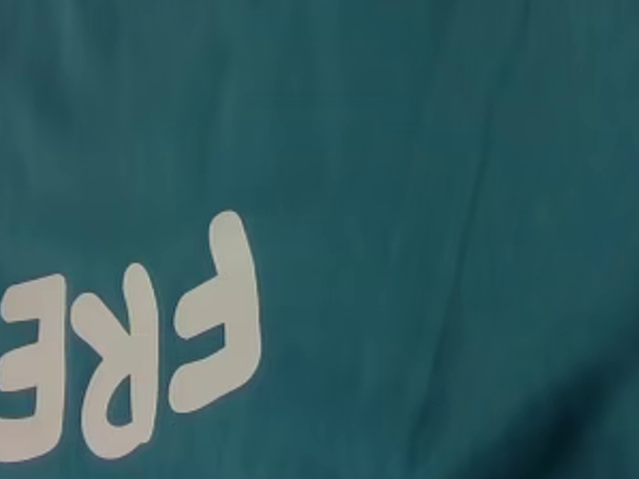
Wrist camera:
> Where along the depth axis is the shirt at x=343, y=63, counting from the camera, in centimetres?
Estimated at 32.2 cm.
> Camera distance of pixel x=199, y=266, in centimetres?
I'd estimate 34.2 cm.
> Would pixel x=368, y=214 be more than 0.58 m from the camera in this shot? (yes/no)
no
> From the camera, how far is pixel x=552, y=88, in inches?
Somewhere near 10.8 in.
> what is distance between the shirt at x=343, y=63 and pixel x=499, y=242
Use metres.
Close to 0.073 m.
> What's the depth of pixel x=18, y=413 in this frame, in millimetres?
It's about 382 mm away.
